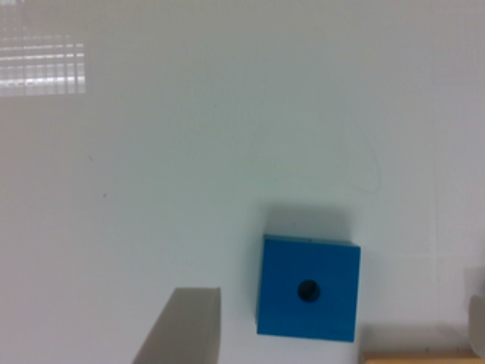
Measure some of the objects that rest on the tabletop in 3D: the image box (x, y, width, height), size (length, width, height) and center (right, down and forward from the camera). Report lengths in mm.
1. blue cube: [258, 235, 103, 108], [72, 71, 25], [49, 78, 354] mm

